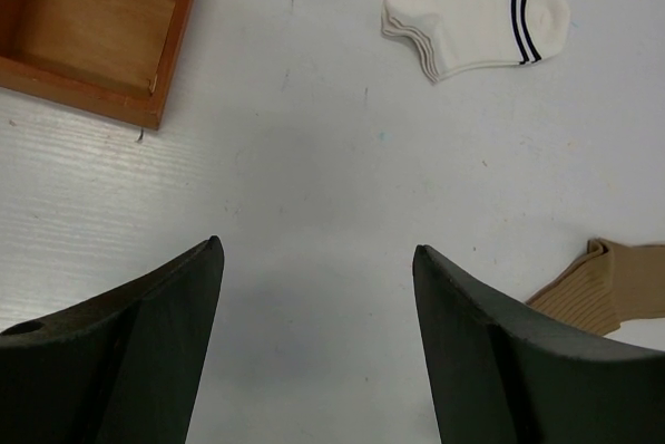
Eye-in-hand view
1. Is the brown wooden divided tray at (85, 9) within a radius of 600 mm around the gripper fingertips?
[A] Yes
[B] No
A
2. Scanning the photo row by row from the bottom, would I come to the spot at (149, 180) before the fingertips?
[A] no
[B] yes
A
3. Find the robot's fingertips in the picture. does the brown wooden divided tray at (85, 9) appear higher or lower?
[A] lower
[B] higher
B
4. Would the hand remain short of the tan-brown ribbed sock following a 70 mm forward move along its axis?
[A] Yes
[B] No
A
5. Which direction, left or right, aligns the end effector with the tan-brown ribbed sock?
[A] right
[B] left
A
